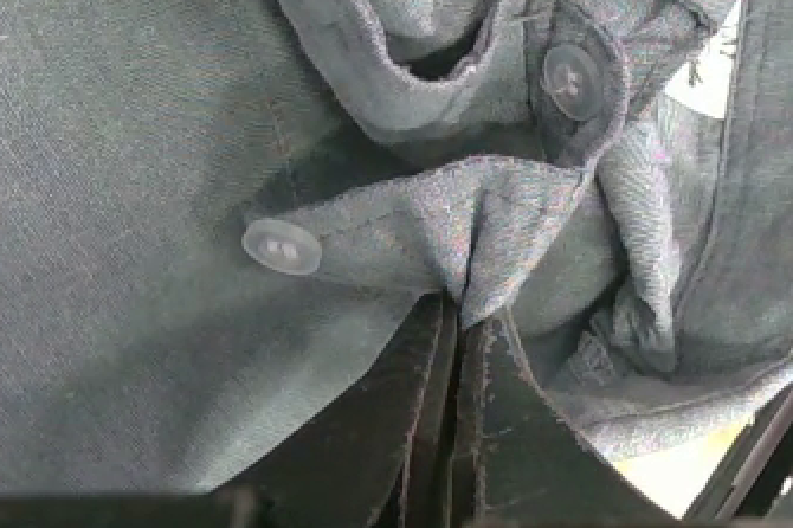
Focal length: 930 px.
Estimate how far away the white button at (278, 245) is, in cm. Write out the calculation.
Physical size ≈ 1.2 cm
Endpoints: (247, 232), (319, 263)
Size in the image = √((319 - 247)² + (263 - 232)²) = 78 px
Distance = focal length · physical size / size in the image = 930 · 1.2 / 78 = 14.3 cm
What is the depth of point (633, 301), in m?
0.193
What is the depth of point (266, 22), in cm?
14.9
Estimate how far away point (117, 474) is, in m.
0.142
